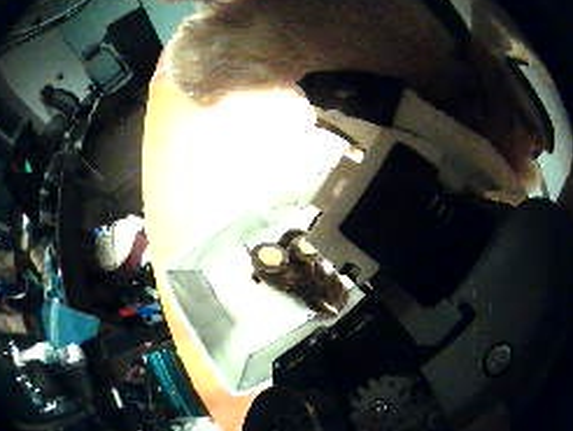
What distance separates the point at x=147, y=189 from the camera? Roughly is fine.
about 46 cm
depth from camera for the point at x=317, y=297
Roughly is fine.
about 29 cm
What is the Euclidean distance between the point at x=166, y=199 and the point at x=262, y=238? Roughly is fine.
about 32 cm
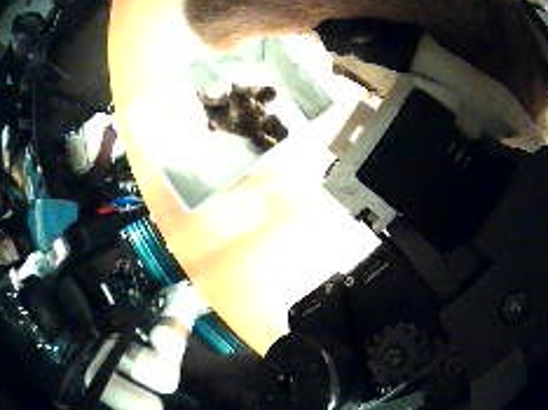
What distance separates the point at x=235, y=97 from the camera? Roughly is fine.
about 30 cm
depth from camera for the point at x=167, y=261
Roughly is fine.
about 52 cm
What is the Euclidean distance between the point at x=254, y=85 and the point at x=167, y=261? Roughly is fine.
about 57 cm
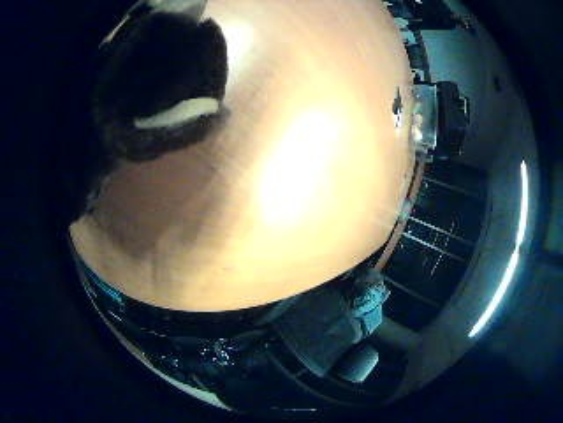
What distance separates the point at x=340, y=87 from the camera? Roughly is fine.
about 17 cm
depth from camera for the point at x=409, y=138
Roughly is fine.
about 68 cm
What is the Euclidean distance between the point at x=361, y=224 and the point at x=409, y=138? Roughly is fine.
about 73 cm
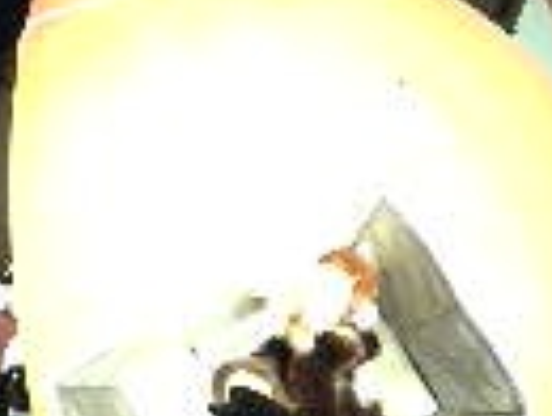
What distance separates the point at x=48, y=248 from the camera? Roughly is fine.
about 42 cm
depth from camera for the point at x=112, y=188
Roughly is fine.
about 48 cm
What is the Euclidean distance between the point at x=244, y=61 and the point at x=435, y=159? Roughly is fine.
about 40 cm
